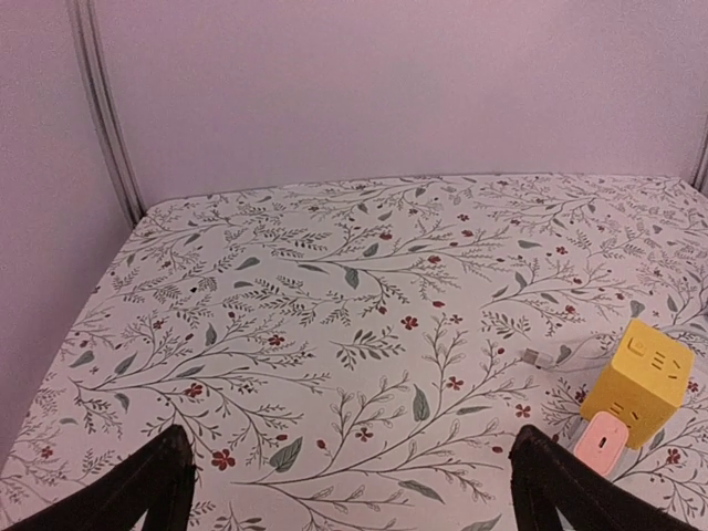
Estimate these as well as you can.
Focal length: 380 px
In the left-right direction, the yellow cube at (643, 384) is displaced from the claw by 181 mm to the right.
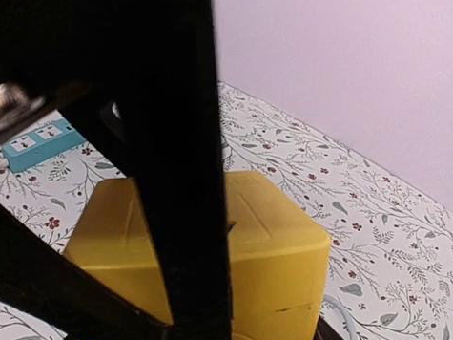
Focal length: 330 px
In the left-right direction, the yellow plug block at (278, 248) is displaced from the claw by 15 mm to the right.
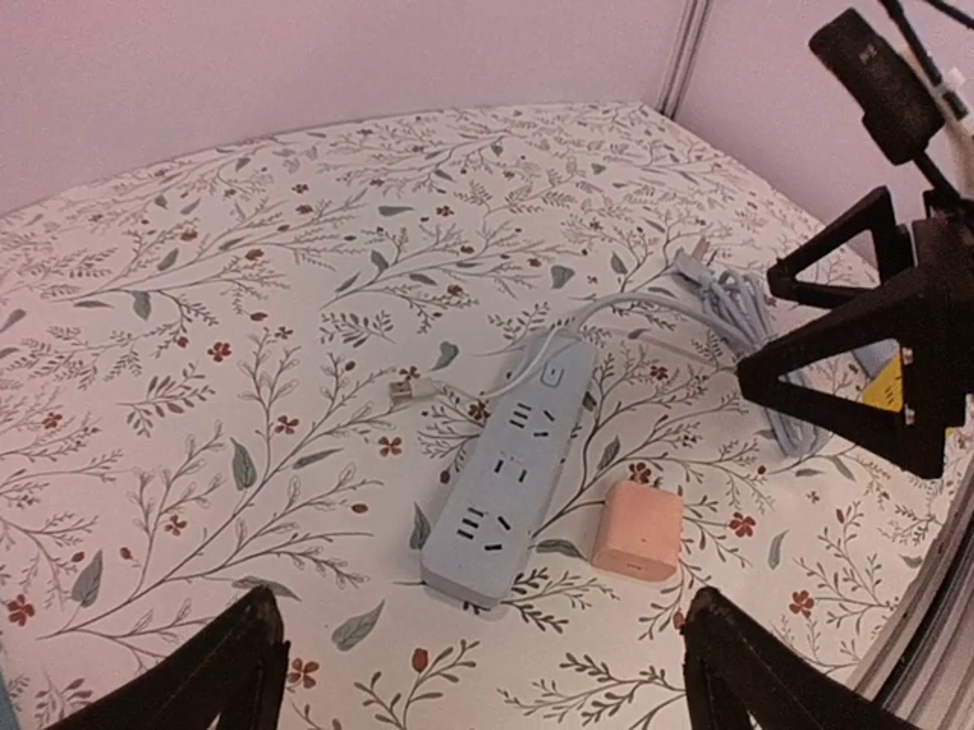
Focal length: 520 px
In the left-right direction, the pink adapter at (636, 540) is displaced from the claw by 75 mm to the right.
